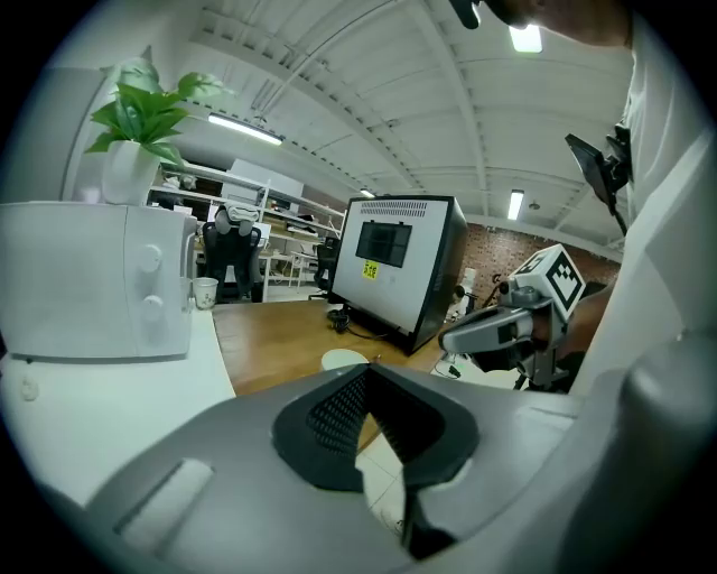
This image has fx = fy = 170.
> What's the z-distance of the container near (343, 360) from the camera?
Around 0.28 m
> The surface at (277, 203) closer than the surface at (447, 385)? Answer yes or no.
No
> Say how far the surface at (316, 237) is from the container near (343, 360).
Around 3.64 m
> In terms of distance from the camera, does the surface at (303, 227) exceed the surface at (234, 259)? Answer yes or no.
Yes
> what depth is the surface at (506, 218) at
Around 3.29 m
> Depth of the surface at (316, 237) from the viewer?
Around 3.57 m
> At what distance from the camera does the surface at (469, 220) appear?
Around 3.76 m
